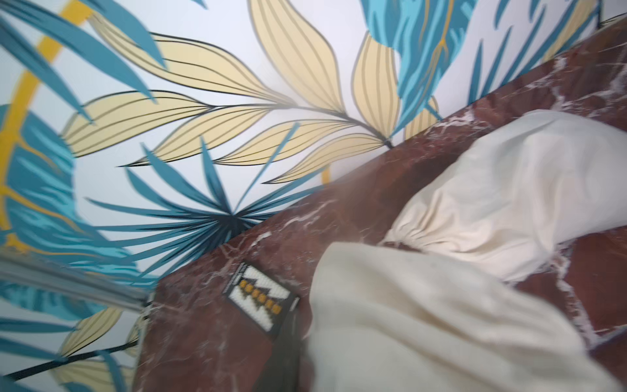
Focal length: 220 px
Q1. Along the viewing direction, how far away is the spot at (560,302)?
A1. Approximately 230 mm.

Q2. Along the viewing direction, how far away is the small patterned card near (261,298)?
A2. Approximately 361 mm.

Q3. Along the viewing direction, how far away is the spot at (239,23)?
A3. Approximately 275 mm.

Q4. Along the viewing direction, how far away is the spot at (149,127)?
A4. Approximately 316 mm.

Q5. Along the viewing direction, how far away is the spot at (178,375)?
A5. Approximately 365 mm.

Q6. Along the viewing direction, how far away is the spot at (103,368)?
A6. Approximately 424 mm.

